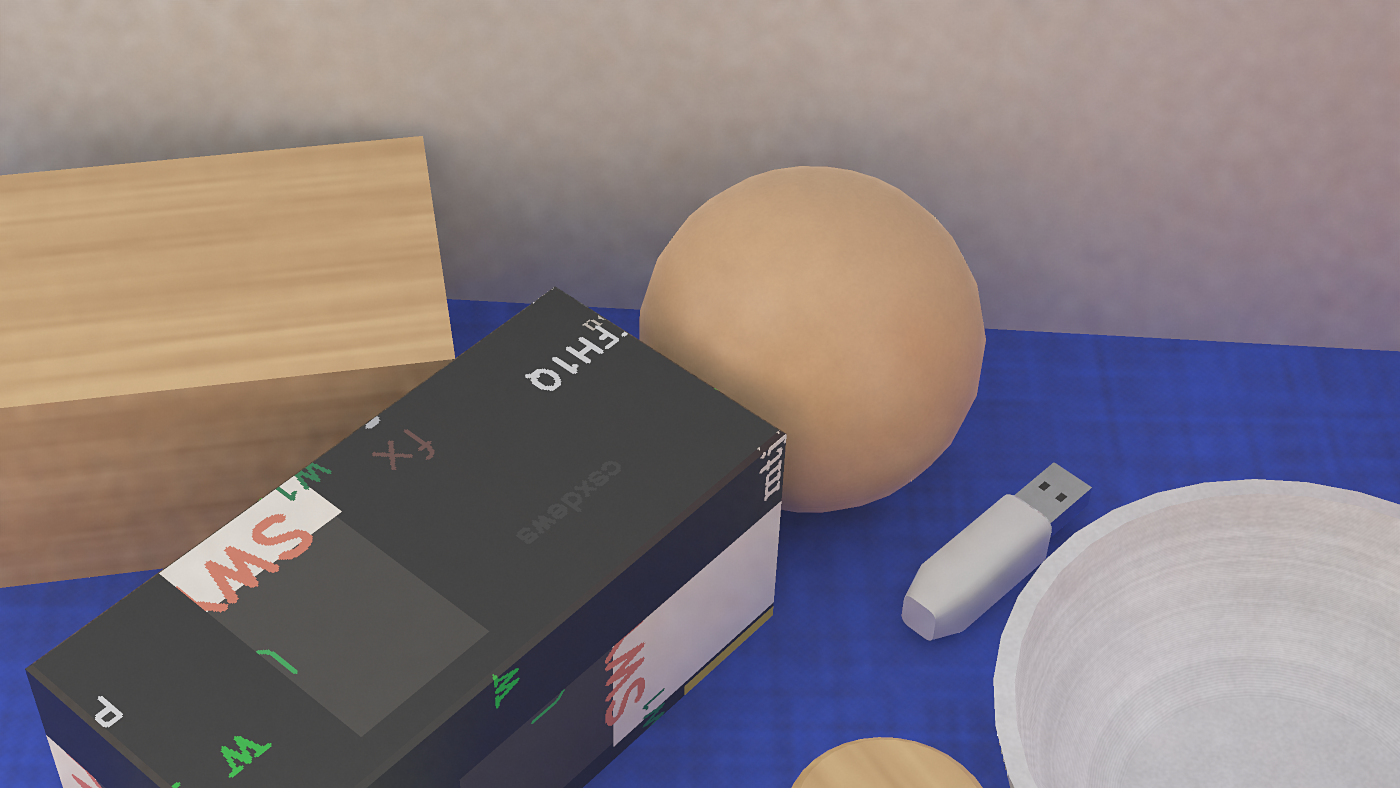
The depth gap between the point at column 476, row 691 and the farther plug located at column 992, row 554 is 6.2 cm.
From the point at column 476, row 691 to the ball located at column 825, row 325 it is 8.1 cm.
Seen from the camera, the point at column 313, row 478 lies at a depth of 31.3 cm.
